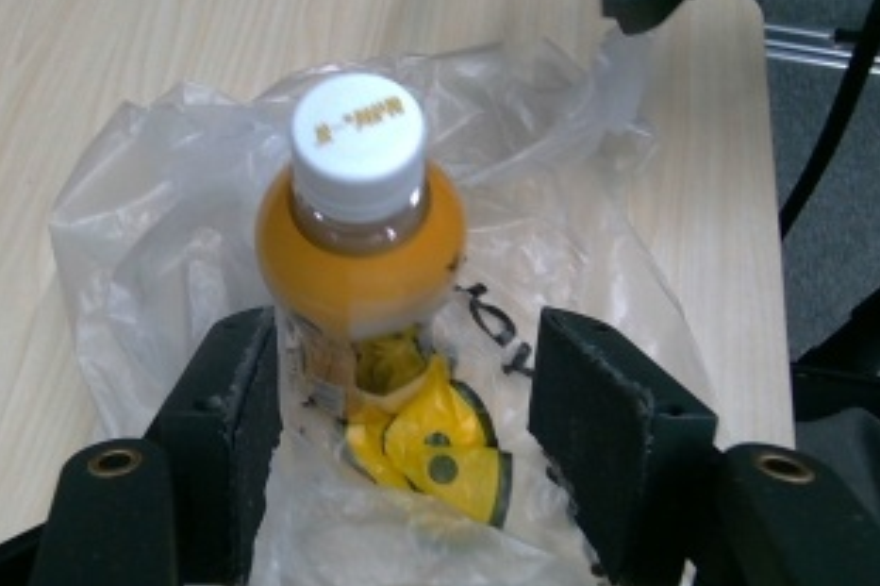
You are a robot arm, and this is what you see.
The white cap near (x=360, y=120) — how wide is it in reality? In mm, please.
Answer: 28 millimetres
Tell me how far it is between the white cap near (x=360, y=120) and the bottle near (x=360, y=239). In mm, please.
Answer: 28 millimetres
